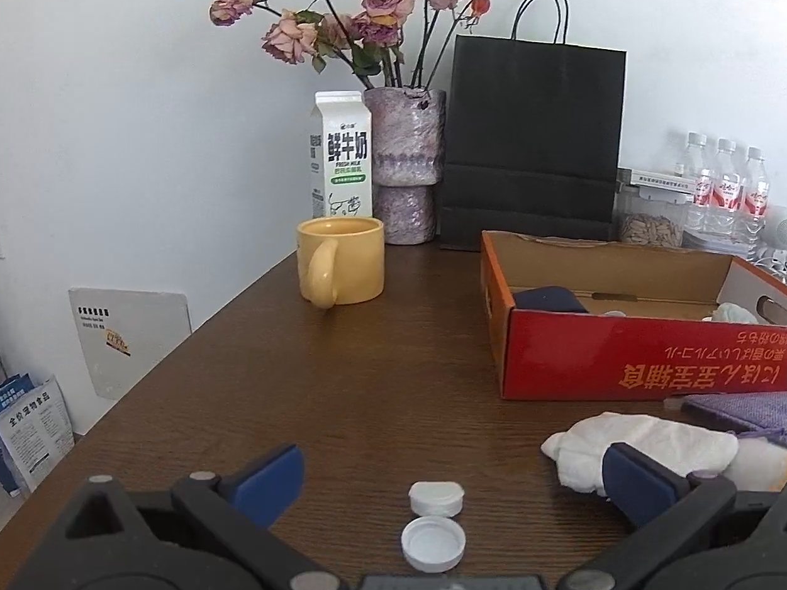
Q: width of the yellow mug at <339, 253>?
[a] 6.3 inches
[b] 11.0 inches
[c] 3.6 inches
[d] 19.5 inches
A: c
Q: How far would I have to move to get from the plush toy at <772, 468> to the red cardboard box at <657, 352> in a straight line?
[a] 13.8 inches
[b] 5.8 inches
[c] 8.9 inches
A: b
Q: Figure out whether the plush toy at <772, 468> or the yellow mug at <339, 253> is nearer the camera.
[a] the plush toy
[b] the yellow mug
A: a
